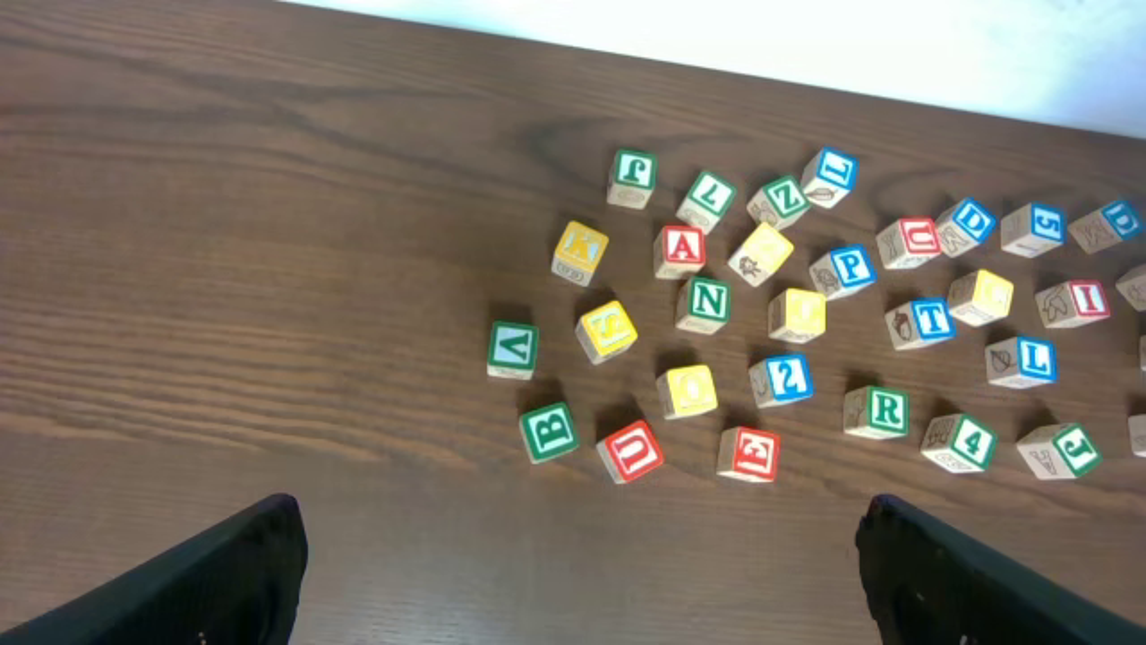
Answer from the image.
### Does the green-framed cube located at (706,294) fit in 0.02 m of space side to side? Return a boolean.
False

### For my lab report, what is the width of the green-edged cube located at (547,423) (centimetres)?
3

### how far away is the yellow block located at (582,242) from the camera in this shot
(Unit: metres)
0.41

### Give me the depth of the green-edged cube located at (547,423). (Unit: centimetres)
37

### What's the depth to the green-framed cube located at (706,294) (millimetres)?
406

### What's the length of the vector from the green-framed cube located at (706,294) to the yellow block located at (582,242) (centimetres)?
9

